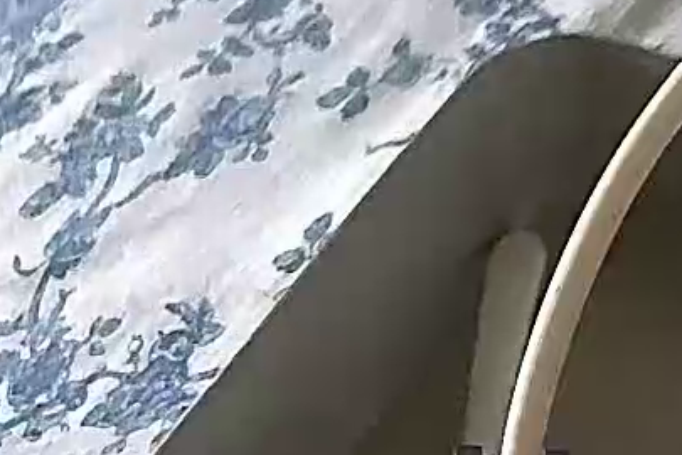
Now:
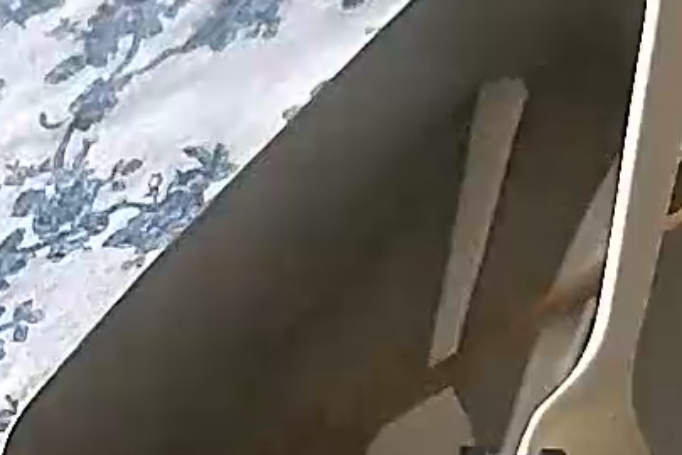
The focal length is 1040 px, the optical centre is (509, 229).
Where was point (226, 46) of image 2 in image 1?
[212, 171]
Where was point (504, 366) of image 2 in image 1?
out of view
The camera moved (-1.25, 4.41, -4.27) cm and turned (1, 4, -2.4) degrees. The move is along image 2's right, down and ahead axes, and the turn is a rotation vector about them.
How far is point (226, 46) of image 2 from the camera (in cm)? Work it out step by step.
Match in image 1: (212, 171)
Lens distortion: too large to triangulate
Depth by eye ~ 32.8 cm
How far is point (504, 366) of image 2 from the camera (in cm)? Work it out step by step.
Match in image 1: out of view, so can't triangulate
Depth by eye ~ 24.6 cm
